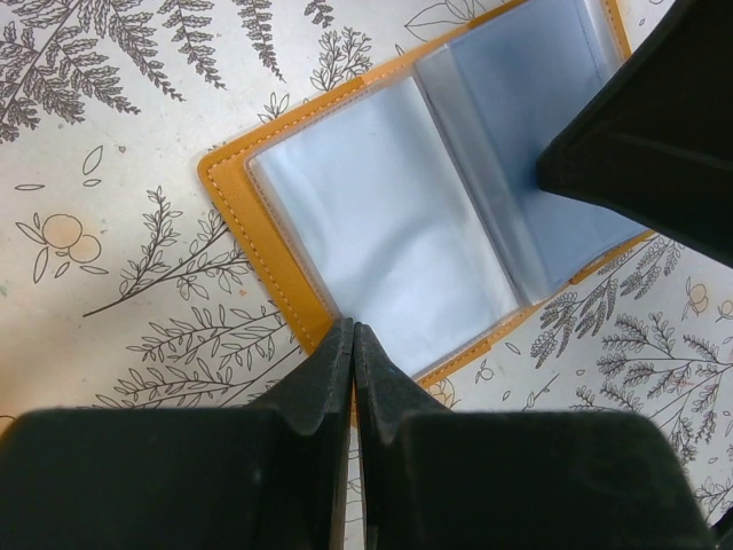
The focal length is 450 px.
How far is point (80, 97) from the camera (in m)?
0.12
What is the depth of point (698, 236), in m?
0.11
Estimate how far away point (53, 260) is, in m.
0.13
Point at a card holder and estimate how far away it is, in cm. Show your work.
Position in the image: (385, 205)
Edges: (392, 62), (525, 316)
Span in the image = √((525 - 392)² + (316 - 62)²) = 287 px
Physical span ≈ 10.4 cm
Depth = focal length × physical span / span in the image = 450 × 10.4 / 287 = 16.3 cm
